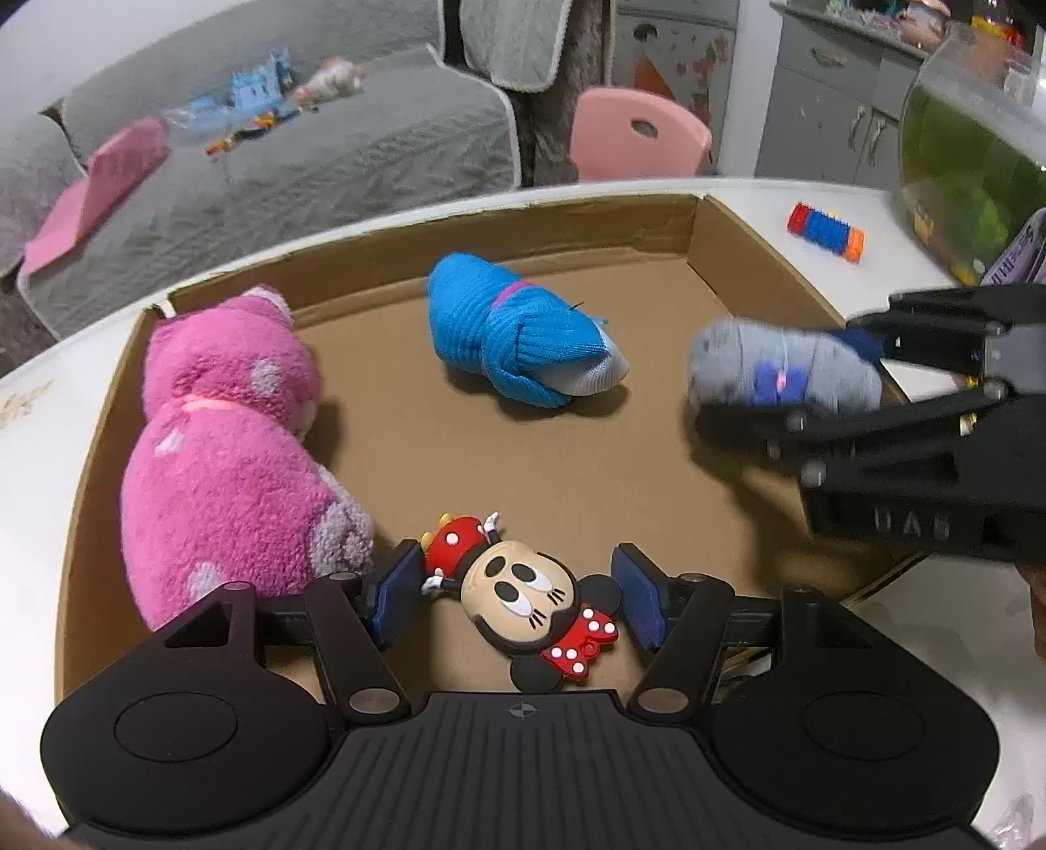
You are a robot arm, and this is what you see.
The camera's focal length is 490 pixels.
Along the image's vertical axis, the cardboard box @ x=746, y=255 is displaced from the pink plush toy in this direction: up.
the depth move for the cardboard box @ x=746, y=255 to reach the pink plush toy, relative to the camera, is closer
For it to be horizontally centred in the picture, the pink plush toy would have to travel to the right.
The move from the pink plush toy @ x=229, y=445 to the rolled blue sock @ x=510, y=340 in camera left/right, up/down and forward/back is 8.0 cm right, 3.8 cm up and 5.0 cm forward.
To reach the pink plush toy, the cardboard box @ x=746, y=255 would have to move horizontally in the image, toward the left.
